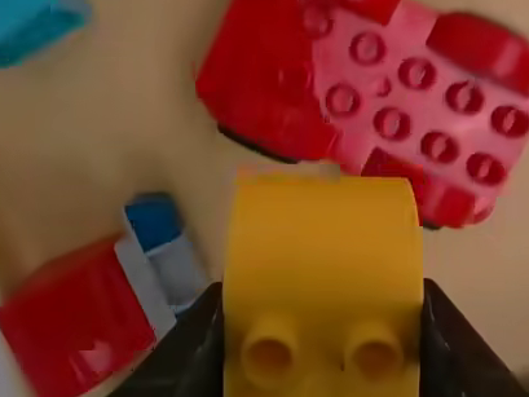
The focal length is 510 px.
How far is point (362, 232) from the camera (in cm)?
8.5
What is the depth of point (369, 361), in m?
0.079
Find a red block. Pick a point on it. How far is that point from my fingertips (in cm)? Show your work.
Where the fingertips would meet: at (312, 311), depth ≈ 9.5 cm
Red block: at (331, 71), depth ≈ 13.5 cm
Ahead = object depth − fingertip depth = 13.5 − 9.5 = 4.0 cm
Right of the fingertips ≈ 0.5 cm
Down from the fingertips ≈ -4.9 cm
Total distance = √(ahead² + right² + down²) = √(4.0² + 0.5² + (-4.9)²) = 6.3 cm
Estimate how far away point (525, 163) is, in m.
0.167
